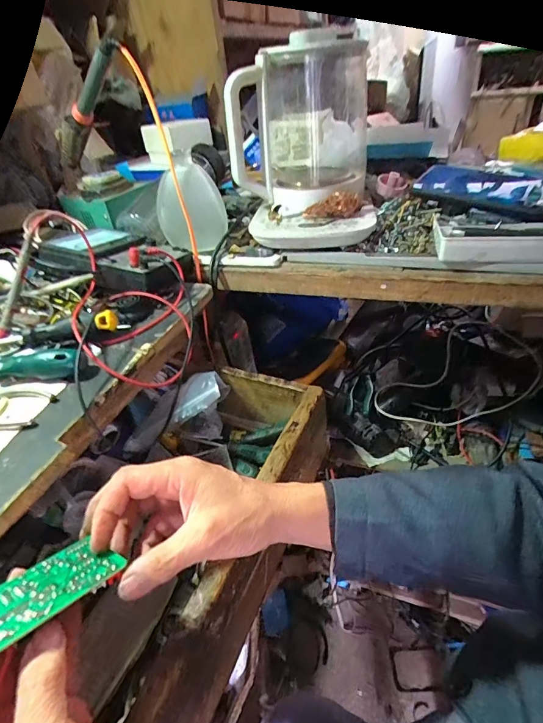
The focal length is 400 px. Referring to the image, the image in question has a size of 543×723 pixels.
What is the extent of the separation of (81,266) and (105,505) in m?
0.322

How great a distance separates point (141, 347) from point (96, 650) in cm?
27.7

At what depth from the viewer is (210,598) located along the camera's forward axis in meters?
0.301

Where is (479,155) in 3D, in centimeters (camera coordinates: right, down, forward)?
(31.8, -31.5, 60.8)

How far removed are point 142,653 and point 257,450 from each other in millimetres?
219

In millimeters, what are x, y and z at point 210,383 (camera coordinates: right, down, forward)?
(-66, 24, 427)

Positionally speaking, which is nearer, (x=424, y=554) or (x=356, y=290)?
(x=424, y=554)

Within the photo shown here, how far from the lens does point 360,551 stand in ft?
1.004

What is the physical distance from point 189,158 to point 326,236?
0.206 m

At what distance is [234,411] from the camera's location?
559 mm

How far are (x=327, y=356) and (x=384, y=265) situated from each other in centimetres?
43.4

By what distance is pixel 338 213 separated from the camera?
51.9 cm

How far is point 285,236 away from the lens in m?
0.501

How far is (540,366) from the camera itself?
687 millimetres

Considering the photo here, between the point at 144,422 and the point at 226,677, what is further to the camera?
the point at 144,422

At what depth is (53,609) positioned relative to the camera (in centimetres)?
23.1

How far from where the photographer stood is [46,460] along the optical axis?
12.76 inches

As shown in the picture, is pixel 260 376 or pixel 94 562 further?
pixel 260 376

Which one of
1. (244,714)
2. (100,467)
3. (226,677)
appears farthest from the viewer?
(244,714)

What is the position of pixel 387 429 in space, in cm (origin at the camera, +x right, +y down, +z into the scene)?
(22.0, 12.9, 75.4)

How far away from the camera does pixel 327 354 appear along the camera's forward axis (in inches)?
35.63

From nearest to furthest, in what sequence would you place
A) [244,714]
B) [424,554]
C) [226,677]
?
[424,554] → [226,677] → [244,714]

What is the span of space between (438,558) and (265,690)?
2.569 ft
